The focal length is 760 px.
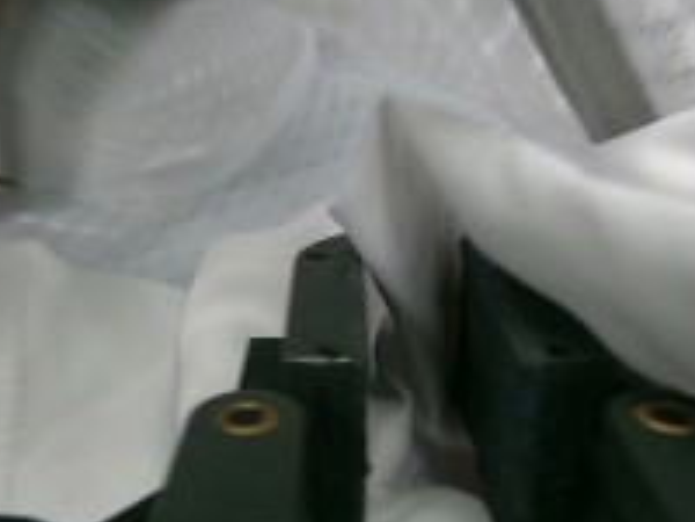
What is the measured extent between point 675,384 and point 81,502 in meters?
0.090

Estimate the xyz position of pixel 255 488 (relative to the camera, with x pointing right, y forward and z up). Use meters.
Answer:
(-0.007, 0.060, -0.018)

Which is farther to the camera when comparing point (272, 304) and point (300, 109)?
point (300, 109)

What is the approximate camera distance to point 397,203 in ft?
0.328

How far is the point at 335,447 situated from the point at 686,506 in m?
0.032

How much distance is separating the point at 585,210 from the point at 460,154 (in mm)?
20

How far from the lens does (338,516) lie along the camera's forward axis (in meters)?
0.077

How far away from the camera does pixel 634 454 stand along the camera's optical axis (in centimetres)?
6.4

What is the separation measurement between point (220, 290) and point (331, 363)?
8.9 centimetres

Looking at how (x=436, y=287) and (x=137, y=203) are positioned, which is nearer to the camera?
(x=436, y=287)

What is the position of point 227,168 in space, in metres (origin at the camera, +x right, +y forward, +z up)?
(-0.030, 0.191, 0.023)

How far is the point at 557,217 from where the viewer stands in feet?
0.268

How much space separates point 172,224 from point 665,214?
0.431ft

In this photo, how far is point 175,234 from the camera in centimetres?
18.0

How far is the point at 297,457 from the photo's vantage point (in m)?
0.064

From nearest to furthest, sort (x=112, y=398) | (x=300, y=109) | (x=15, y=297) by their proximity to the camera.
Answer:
(x=112, y=398) < (x=15, y=297) < (x=300, y=109)

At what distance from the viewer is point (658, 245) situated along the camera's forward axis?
0.073 m

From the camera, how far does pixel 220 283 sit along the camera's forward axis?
0.162 metres

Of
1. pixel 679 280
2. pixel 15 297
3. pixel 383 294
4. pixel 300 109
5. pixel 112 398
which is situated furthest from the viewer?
pixel 300 109

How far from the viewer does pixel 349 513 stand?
7.7 cm

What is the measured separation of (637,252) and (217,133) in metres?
0.135

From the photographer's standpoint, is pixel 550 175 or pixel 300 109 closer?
pixel 550 175

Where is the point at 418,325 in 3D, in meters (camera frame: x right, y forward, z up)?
(0.009, 0.097, -0.008)
